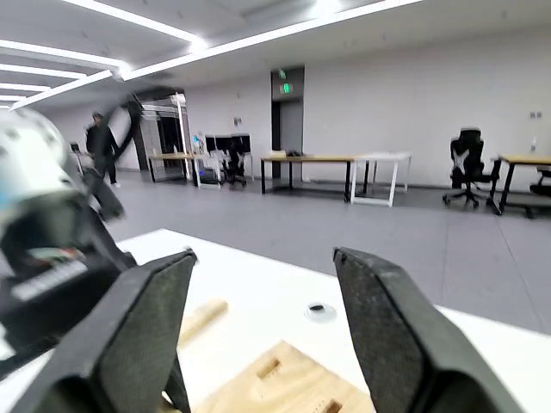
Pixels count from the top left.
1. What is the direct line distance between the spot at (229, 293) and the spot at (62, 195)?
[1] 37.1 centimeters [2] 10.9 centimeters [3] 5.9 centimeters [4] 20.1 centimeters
1
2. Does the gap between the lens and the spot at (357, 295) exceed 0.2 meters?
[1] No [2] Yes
1
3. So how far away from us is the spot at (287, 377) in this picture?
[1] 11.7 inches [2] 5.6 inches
1
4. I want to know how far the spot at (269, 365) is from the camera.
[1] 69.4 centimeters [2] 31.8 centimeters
2
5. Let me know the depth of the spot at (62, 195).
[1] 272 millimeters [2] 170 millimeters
2
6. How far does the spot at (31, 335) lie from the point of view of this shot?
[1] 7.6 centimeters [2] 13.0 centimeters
2
